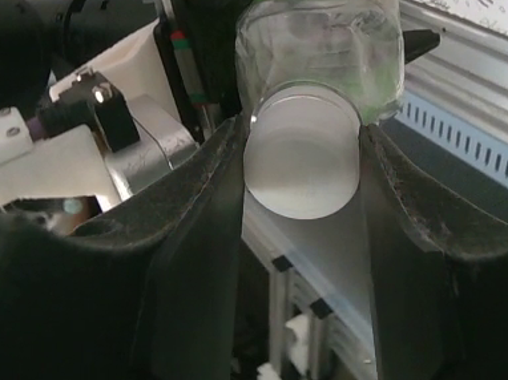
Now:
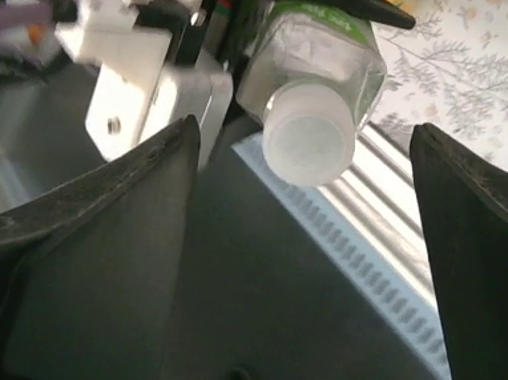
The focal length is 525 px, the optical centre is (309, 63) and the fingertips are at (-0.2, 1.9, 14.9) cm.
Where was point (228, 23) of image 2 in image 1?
[193, 55]
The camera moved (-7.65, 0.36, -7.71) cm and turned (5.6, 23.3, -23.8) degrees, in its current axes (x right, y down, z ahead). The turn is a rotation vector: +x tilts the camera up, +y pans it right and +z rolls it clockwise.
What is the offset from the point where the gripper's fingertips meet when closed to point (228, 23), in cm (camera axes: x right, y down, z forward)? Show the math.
Match in image 1: (193, 55)
Lens distortion: small
With the camera's turn undone = (193, 55) rotated by (-5.6, -23.3, 23.8) degrees = (-56, 4)
Parallax in x = -56 − 228 = -284 px
Pixels from centre = -56 − 309 = -365 px
Depth = (focal length × move right − pixels from centre × move ahead) ÷ parallax = (525 × (-7.65) − (-365) × (-7.71)) ÷ (-284) = (-4016.25 − 2814.15) ÷ (-284) = -6830.4 ÷ (-284) = 24.1 cm
Right of the camera = (x − centre x) × depth ÷ focal length = (228 − 309) × 24.1 ÷ 525 = -3.7 cm
Down from the camera = (y − centre y) × depth ÷ focal length = (23 − 63) × 24.1 ÷ 525 = -1.8 cm
Offset = (right, down, depth) − fingertips = (-3.7, -1.8, 24.1) − (-0.2, 1.9, 14.9) = (-3.5, -3.7, 9.2) cm
Between the fingers? no
